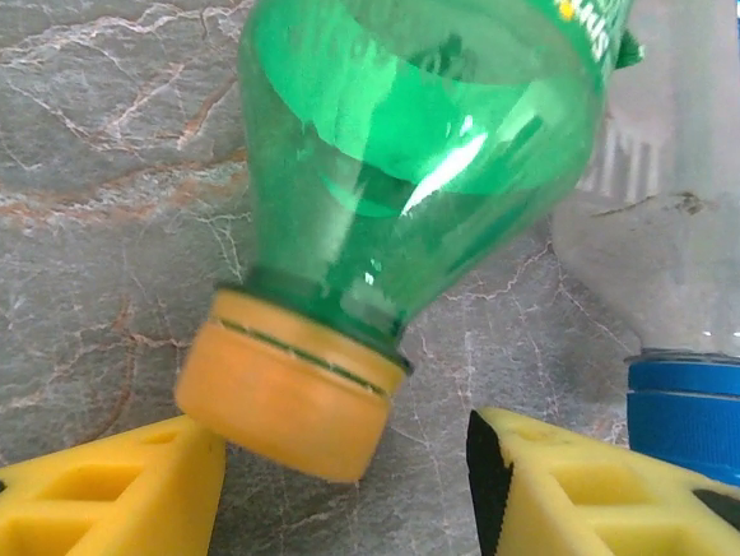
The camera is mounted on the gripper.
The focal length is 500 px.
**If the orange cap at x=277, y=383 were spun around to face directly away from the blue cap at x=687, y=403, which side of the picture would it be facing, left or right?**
left

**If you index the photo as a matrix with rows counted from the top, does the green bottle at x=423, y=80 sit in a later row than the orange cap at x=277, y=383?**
no

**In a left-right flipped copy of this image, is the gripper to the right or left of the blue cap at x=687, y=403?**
right

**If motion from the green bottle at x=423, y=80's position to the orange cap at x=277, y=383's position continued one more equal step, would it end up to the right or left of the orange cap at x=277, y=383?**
left

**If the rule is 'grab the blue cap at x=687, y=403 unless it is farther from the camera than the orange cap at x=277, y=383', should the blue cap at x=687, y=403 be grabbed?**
no

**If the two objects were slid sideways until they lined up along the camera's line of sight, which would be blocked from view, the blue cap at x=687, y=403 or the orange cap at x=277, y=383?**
the blue cap

